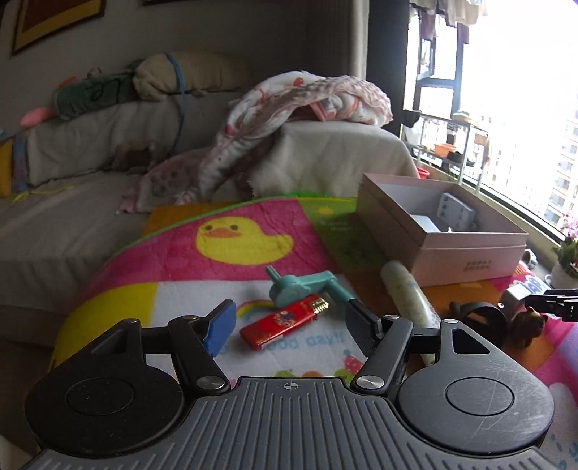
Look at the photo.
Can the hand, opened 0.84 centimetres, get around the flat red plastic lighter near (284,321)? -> no
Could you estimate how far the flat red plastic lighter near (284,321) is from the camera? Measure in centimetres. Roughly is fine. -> Somewhere near 21 centimetres.
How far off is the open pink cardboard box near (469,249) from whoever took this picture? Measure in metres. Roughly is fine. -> Maybe 0.25 metres.
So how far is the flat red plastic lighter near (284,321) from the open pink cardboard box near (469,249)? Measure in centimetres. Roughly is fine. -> It's about 21 centimetres.
